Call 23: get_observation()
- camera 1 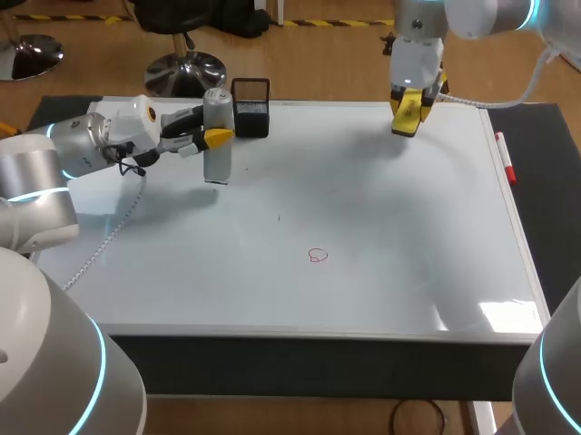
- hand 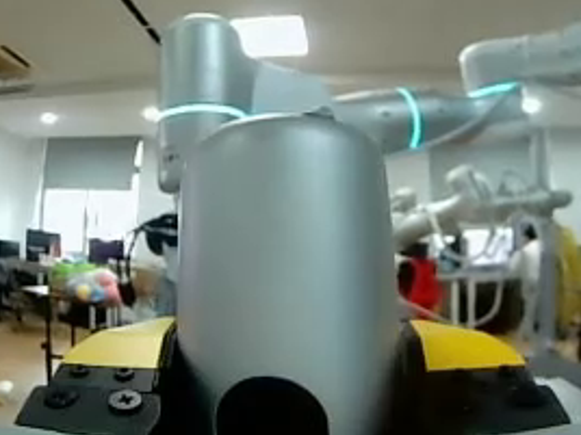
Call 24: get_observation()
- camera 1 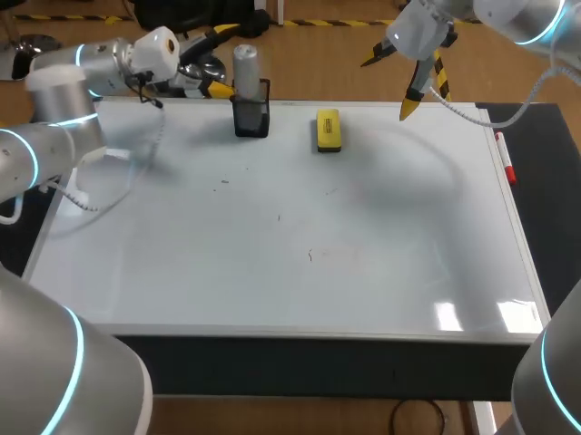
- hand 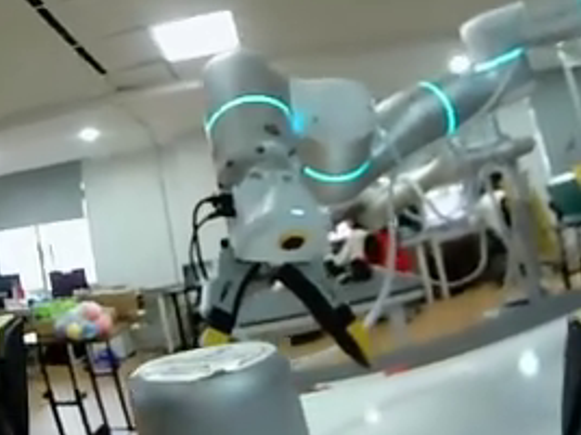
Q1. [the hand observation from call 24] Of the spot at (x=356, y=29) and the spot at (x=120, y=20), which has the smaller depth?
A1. The spot at (x=120, y=20)

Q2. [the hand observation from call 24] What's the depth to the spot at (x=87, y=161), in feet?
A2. 16.2 feet

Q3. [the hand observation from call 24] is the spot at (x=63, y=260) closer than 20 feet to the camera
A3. Yes

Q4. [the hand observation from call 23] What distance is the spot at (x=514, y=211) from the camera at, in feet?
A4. 6.1 feet

